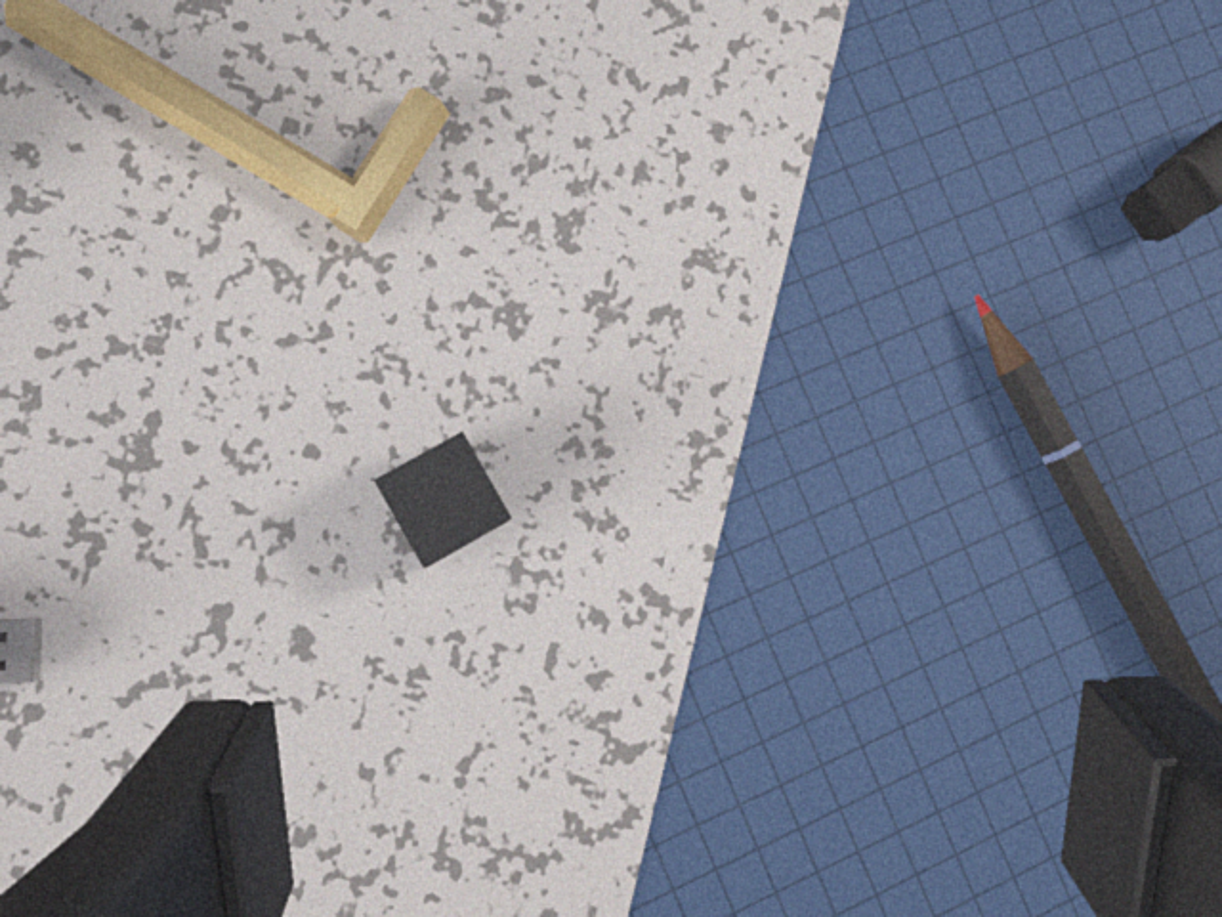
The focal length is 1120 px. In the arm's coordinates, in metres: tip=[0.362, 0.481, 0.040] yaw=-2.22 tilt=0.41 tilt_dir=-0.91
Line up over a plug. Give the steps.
Plug: pixel (1179, 190)
Spot straight below the gripper: (572, 677)
Error right in the picture ≈ 0.137 m
Error up in the picture ≈ 0.103 m
Picture right, in the arm's axes = (cos(yaw), sin(yaw)) = (cos(-2.22), sin(-2.22)) = (-0.605, -0.797)
Picture up, in the arm's axes = (-sin(yaw), cos(yaw)) = (0.797, -0.605)
Move = error right × picture right + error up × picture up = 0.137 × (-0.605, -0.797) + 0.103 × (0.797, -0.605) = (-0.001, -0.172) m
Goal = tip + move = (0.362, 0.481) + (-0.001, -0.172) = (0.361, 0.309) m
Length of the move = √((-0.001)² + (-0.172)²) = 0.172 m
Lined up already (within 0.02 m)? 0.172 ≥ 0.02, so no
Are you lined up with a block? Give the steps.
Block: pixel (443, 499)
Spot straight below the gripper: (572, 677)
Error right in the picture ≈ -0.026 m
Error up in the picture ≈ 0.036 m
Picture right, in the arm's axes = (cos(yaw), sin(yaw)) = (cos(-2.22), sin(-2.22)) = (-0.605, -0.797)
Picture up, in the arm's axes = (-sin(yaw), cos(yaw)) = (0.797, -0.605)
Move = error right × picture right + error up × picture up = -0.026 × (-0.605, -0.797) + 0.036 × (0.797, -0.605) = (0.044, -0.001) m
Goal = tip + move = (0.362, 0.481) + (0.044, -0.001) = (0.406, 0.480) m
Length of the move = √(0.044² + (-0.001)²) = 0.044 m
Lined up (within 0.02 m)? 0.044 ≥ 0.02, so no
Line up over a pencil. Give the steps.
Pencil: pixel (1095, 512)
Spot straight below the gripper: (572, 677)
Error right in the picture ≈ 0.114 m
Error up in the picture ≈ 0.031 m
Picture right, in the arm's axes = (cos(yaw), sin(yaw)) = (cos(-2.22), sin(-2.22)) = (-0.605, -0.797)
Picture up, in the arm's axes = (-sin(yaw), cos(yaw)) = (0.797, -0.605)
Move = error right × picture right + error up × picture up = 0.114 × (-0.605, -0.797) + 0.031 × (0.797, -0.605) = (-0.044, -0.110) m
Goal = tip + move = (0.362, 0.481) + (-0.044, -0.110) = (0.318, 0.371) m
Length of the move = √((-0.044)² + (-0.110)²) = 0.118 m
Lined up already (within 0.02 m)? 0.118 ≥ 0.02, so no
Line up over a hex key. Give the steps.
Hex key: pixel (235, 127)
Spot straight below the gripper: (572, 677)
Error right in the picture ≈ -0.067 m
Error up in the picture ≈ 0.113 m
Picture right, in the arm's axes = (cos(yaw), sin(yaw)) = (cos(-2.22), sin(-2.22)) = (-0.605, -0.797)
Picture up, in the arm's axes = (-sin(yaw), cos(yaw)) = (0.797, -0.605)
Move = error right × picture right + error up × picture up = -0.067 × (-0.605, -0.797) + 0.113 × (0.797, -0.605) = (0.131, -0.015) m
Goal = tip + move = (0.362, 0.481) + (0.131, -0.015) = (0.493, 0.466) m
Length of the move = √(0.131² + (-0.015)²) = 0.132 m
Lined up already (within 0.02 m)? 0.132 ≥ 0.02, so no
